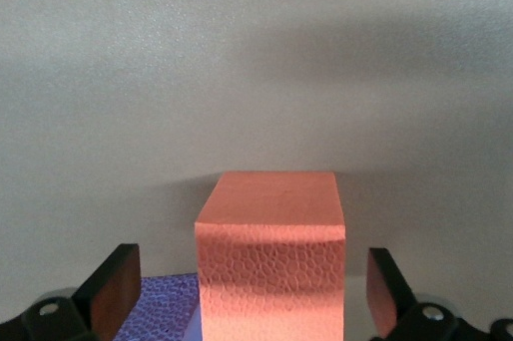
**Question:** How far is the orange block @ (272, 271) laterally from where the fingertips are (cm)? Tell me briefly.
**Answer:** It comes to 0.8 centimeters to the right.

**Question:** In the left-right direction, how far is the purple block @ (157, 311) from the fingers (cm)? Tell me briefly.
**Answer:** About 5.3 centimeters to the left, I think.

**Question:** Gripper frame: the purple block @ (157, 311)'s up/down offset from the tool axis (cm)? Tell me briefly.
**Answer:** Offset is 4.0 centimeters down.

**Question:** Measured only along the gripper's pointing direction, how far away from the fingertips is the purple block @ (157, 311) (cm)? Tell me briefly.
**Answer:** Roughly 3.2 centimeters ahead of the tips.

